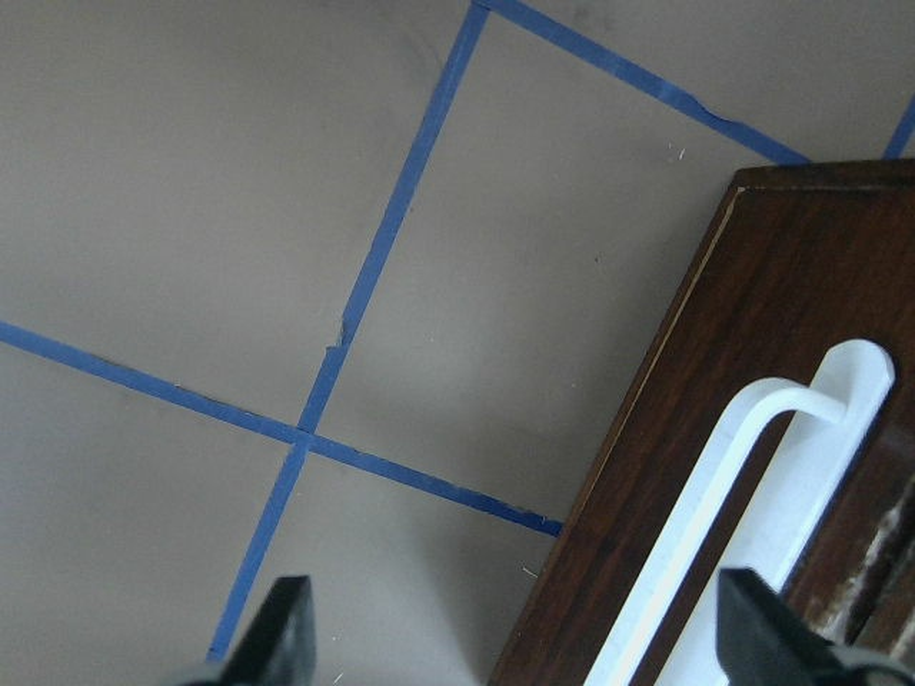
Q: Would you need to slide right to line up with the handle located at (784,505)? Write 1 for yes and 0 for no.
A: 1
